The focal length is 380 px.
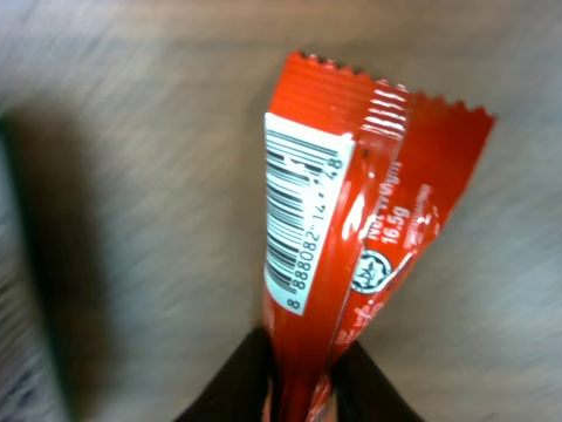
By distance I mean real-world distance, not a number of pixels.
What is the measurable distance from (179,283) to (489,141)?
72 millimetres

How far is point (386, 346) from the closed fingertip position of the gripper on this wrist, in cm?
2.2

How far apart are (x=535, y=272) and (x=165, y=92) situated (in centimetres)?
8.7

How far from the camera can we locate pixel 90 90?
6.9cm

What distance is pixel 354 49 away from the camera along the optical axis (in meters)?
0.06

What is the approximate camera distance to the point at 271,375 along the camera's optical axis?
8.5 centimetres

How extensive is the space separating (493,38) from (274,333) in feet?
0.23

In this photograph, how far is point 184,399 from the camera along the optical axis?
0.11 meters

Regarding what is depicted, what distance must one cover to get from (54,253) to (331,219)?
0.06 meters

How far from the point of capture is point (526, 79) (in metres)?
0.06

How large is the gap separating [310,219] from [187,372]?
6.3 centimetres

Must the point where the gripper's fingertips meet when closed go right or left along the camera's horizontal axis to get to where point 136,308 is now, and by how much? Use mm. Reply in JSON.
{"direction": "left", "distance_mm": 39}

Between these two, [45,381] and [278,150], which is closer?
[278,150]

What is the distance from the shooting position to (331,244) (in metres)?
0.07

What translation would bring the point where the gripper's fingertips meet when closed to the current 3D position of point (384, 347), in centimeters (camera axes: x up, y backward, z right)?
(0.0, -0.1, 2.2)

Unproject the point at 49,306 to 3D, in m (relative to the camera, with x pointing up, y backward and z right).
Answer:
(-0.023, -0.092, -0.055)

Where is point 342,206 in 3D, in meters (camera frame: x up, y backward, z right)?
(0.001, -0.065, 0.011)

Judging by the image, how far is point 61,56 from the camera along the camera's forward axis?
6.6 centimetres

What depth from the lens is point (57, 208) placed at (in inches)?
3.16

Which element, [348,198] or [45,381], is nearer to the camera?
[348,198]

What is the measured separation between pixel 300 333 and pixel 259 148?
3.8cm

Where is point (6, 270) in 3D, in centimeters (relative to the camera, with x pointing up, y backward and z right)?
(-1.1, -7.5, -5.2)

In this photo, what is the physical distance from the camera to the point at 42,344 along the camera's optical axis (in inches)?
3.52

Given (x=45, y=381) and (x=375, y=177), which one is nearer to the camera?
(x=375, y=177)
